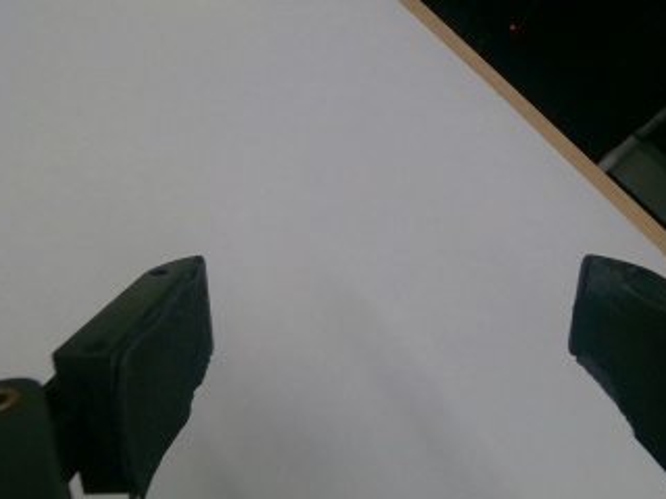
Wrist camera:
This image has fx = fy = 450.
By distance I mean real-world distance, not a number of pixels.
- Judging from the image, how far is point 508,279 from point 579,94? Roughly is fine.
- Looks like 65 inches.
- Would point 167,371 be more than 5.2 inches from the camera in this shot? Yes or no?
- No
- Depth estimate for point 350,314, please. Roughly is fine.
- Estimated at 8 inches.
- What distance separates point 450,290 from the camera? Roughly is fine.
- Roughly 9 inches.
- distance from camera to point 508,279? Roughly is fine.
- Roughly 10 inches.
